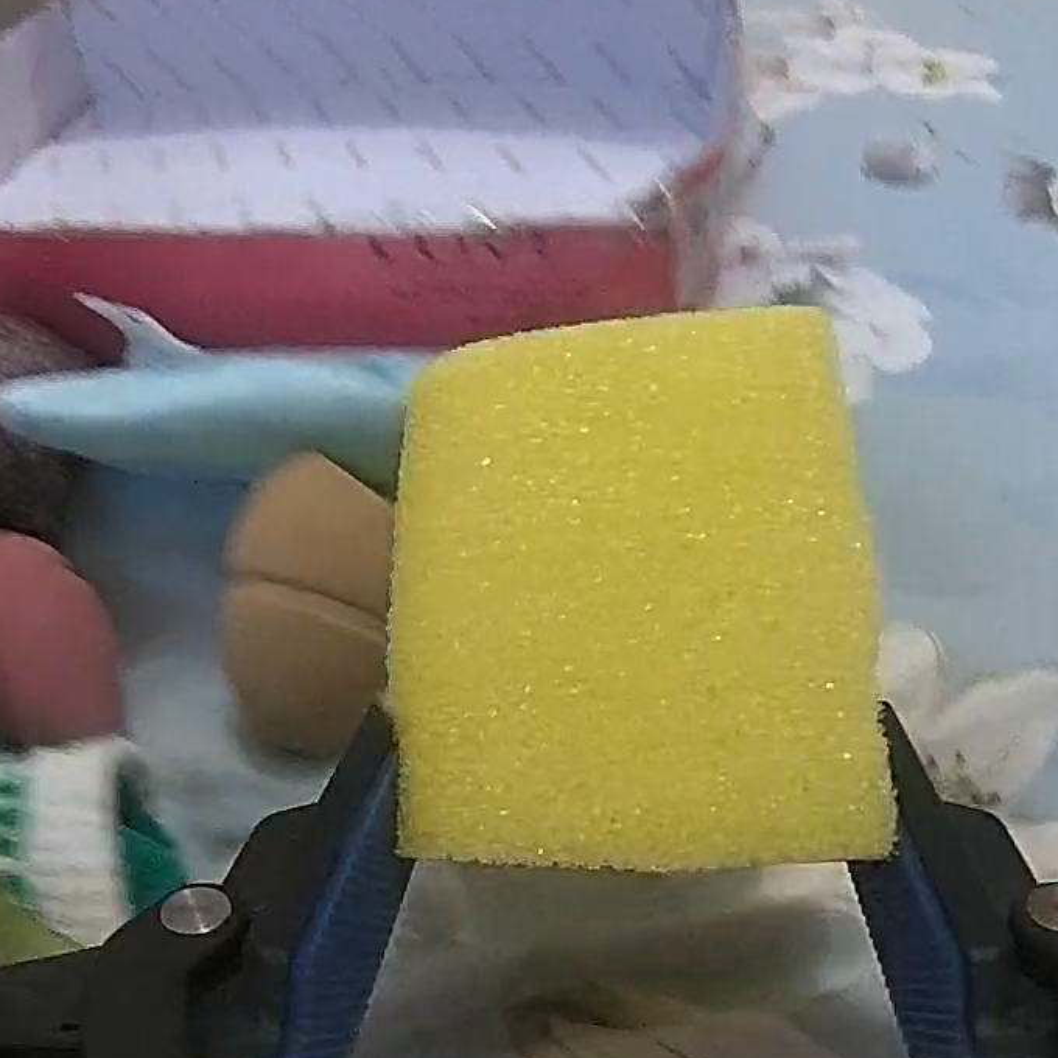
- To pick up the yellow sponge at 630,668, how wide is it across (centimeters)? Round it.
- 5 centimeters or so.
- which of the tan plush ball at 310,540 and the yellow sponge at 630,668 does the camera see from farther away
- I think the tan plush ball.
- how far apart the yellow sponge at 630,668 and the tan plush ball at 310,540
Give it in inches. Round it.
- It's about 3 inches.
